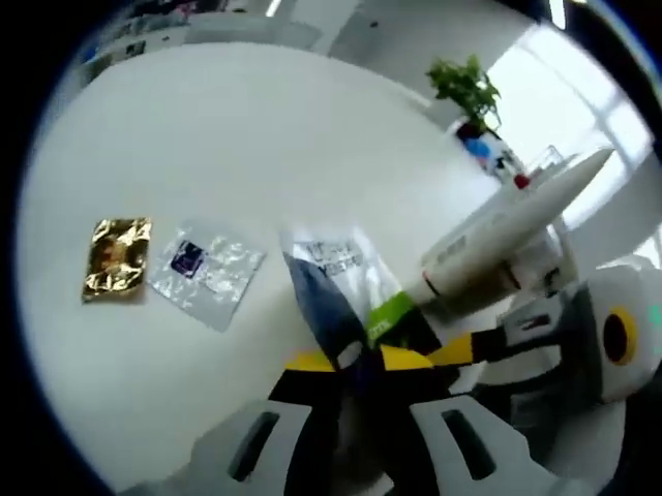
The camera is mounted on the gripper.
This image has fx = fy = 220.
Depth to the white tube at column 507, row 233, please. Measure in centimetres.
10 cm.
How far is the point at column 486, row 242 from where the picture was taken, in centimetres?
11 cm.
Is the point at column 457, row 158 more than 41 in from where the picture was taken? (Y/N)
N.
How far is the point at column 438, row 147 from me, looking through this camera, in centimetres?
50 cm.
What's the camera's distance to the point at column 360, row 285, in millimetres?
162 mm.
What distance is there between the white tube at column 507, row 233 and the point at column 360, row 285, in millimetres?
107 mm.
